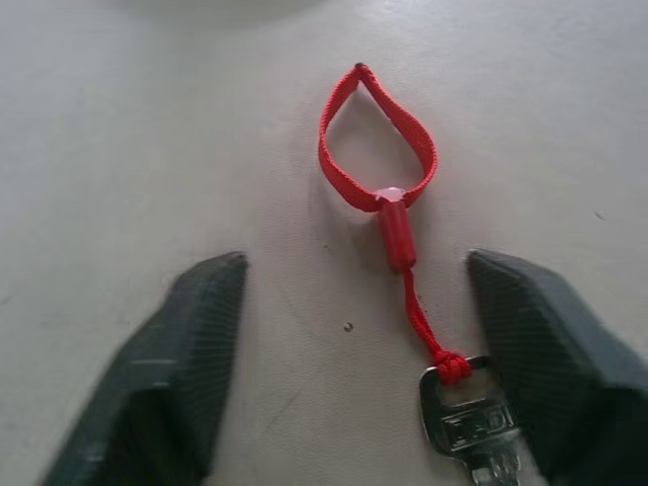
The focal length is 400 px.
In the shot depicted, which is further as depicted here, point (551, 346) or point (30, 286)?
point (30, 286)

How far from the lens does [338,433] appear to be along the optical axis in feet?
0.28

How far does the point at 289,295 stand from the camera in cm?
10.0

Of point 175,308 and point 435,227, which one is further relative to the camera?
point 435,227

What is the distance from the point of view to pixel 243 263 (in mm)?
101

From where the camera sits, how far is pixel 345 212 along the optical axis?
108 millimetres

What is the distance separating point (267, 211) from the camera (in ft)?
0.36

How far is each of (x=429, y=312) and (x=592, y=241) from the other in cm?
4.8

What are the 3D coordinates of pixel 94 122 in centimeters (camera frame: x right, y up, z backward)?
(-7.2, 3.9, -12.4)

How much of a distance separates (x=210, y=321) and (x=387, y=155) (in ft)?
0.22

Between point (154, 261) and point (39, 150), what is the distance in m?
0.06

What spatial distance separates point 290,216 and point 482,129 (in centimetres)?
6.3

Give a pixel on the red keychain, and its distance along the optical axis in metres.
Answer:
[377,152], 0.115 metres

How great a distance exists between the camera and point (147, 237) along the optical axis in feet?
0.35

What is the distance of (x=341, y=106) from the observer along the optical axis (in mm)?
123

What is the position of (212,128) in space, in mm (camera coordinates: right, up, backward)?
(-34, 36, -121)

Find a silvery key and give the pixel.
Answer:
(465,426)

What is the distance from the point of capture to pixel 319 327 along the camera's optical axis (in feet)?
0.32

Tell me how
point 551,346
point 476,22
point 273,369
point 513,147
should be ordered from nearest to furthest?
point 551,346
point 273,369
point 513,147
point 476,22
